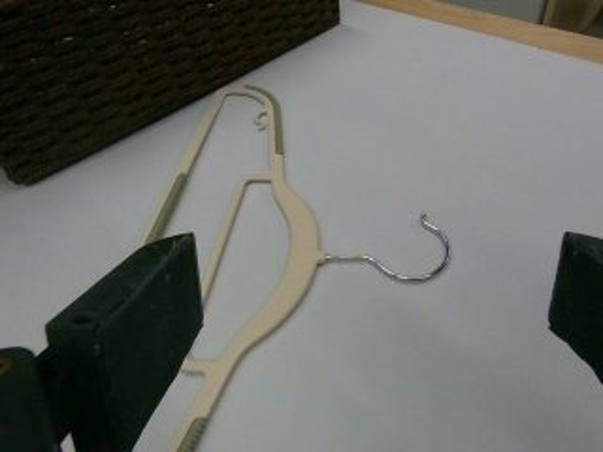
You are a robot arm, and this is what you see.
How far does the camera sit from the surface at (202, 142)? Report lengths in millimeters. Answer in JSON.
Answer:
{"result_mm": 362}
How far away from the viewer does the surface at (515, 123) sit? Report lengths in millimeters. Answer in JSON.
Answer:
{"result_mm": 314}
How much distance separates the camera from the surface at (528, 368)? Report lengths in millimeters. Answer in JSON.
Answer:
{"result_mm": 190}
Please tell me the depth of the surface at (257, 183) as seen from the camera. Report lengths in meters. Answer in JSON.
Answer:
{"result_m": 0.315}
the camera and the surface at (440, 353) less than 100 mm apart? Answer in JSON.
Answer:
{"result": false}
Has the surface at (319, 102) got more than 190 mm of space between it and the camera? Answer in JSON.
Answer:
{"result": true}
